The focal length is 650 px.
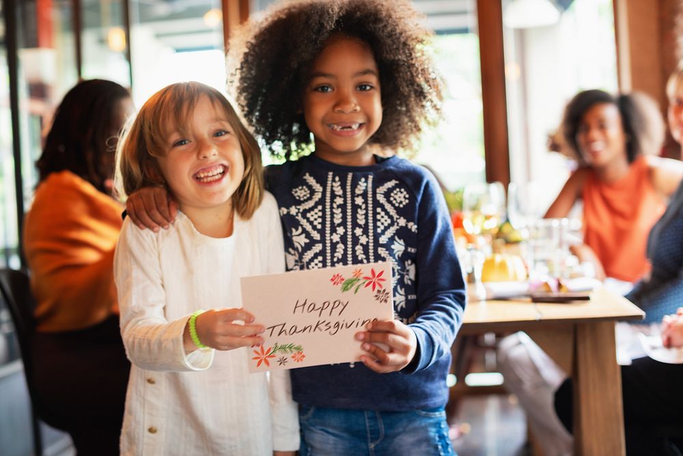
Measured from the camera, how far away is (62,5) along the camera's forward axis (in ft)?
11.4

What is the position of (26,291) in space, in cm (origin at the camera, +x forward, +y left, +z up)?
(204, 98, -20)

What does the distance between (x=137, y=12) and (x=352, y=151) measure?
3.09 meters

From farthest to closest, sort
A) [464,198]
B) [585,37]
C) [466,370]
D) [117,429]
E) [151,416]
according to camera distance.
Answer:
[585,37], [466,370], [464,198], [117,429], [151,416]

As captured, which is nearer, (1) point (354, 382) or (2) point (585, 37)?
(1) point (354, 382)

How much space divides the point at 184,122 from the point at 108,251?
0.90m

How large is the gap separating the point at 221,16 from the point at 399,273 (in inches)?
137

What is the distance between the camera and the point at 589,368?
1644 millimetres

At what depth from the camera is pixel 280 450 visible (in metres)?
1.32

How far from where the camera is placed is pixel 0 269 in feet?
6.68

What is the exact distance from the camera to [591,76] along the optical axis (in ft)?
13.8

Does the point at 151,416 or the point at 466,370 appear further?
the point at 466,370

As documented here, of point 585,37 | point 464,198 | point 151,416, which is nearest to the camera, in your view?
point 151,416

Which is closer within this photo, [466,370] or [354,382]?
[354,382]

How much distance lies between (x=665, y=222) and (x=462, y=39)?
2548mm

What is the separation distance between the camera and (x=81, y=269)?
197 cm

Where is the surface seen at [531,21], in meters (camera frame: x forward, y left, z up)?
(4.07, -1.19, 1.29)

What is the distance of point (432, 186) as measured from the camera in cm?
141

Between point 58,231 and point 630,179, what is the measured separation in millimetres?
2379

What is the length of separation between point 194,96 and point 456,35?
10.8 feet

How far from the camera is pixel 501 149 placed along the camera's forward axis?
4234mm

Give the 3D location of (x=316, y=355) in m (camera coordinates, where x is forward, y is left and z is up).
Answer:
(1.14, 0.04, -0.22)

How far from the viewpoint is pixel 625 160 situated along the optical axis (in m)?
3.01
